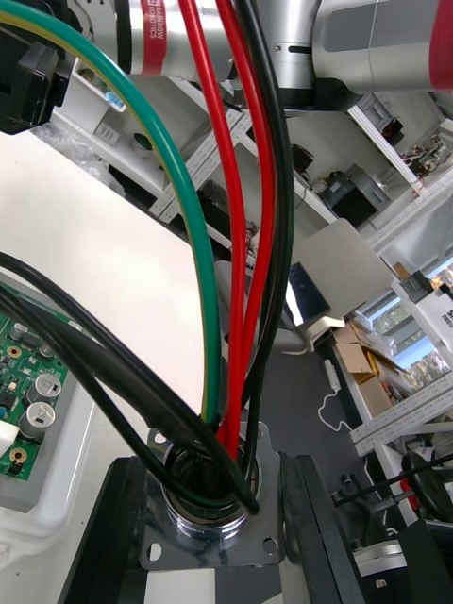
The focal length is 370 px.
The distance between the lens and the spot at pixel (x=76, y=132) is 2.31 metres.
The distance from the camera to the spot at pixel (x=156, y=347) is 0.60 metres.
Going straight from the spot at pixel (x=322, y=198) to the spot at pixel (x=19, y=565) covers 2.53 metres.
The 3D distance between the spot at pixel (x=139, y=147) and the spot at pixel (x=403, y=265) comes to 2.26 metres.
